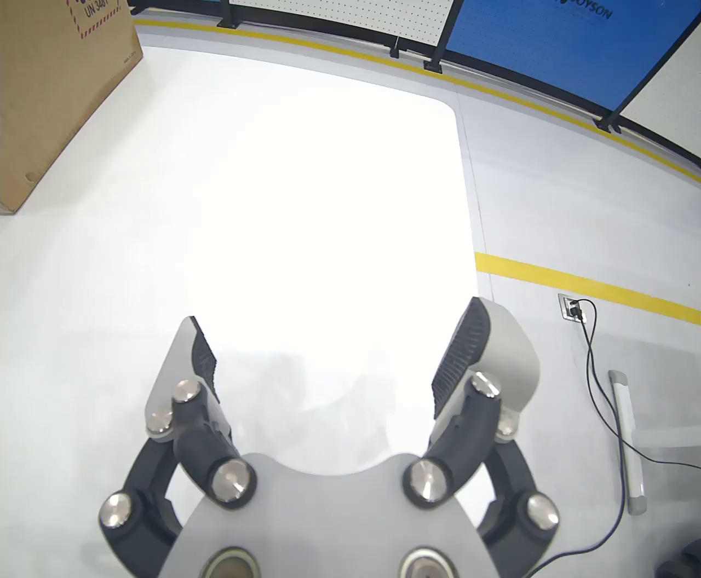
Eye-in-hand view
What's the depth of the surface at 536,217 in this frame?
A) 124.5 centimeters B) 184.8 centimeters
A
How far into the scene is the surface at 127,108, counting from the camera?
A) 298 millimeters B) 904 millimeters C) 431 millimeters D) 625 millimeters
A
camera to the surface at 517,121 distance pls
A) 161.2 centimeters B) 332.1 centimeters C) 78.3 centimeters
A
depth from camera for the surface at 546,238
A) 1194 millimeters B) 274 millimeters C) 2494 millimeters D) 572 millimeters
A
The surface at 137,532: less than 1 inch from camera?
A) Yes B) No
B
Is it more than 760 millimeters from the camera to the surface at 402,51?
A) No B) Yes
B
